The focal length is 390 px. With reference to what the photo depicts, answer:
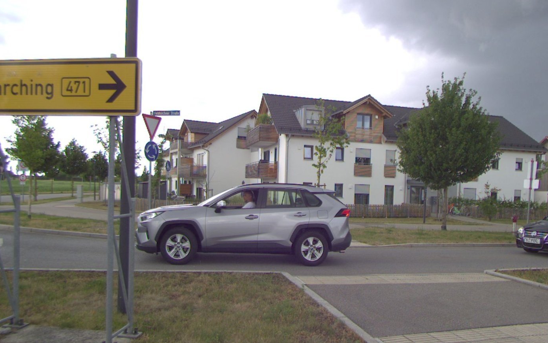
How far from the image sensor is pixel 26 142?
1709cm

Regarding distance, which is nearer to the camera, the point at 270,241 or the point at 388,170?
the point at 270,241

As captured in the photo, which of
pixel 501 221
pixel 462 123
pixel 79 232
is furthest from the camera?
pixel 501 221

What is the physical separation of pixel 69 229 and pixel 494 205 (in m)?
31.2

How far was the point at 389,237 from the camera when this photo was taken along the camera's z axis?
1284cm

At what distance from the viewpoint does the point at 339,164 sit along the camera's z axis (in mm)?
32103

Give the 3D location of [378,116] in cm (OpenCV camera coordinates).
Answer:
(884, -442, 3314)

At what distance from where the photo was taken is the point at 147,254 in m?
8.24

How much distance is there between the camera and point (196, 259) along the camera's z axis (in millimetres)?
7795

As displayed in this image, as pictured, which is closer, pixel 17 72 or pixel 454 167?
pixel 17 72

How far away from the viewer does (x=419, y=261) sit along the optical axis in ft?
28.2

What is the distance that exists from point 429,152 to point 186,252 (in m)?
13.0

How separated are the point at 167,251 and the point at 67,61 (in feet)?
16.2

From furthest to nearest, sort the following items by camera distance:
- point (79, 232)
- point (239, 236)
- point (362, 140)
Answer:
point (362, 140)
point (79, 232)
point (239, 236)

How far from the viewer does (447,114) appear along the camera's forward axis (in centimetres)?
1719

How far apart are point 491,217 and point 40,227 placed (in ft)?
92.2

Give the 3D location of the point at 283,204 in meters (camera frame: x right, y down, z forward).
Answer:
(0.20, 0.66, 7.97)

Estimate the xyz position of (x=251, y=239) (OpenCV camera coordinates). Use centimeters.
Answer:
(-45, 130, 768)

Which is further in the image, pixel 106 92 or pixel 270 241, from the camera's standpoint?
pixel 270 241

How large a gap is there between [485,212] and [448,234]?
17656mm

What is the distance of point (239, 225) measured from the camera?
7745mm

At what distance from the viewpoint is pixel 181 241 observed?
24.8 ft

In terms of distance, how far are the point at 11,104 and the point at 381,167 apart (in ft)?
104
